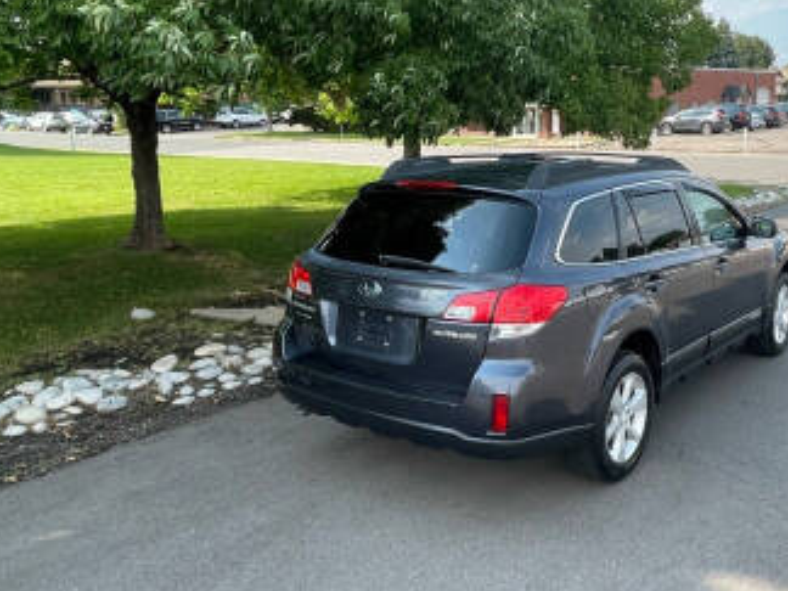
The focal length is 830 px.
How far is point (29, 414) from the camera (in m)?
5.398
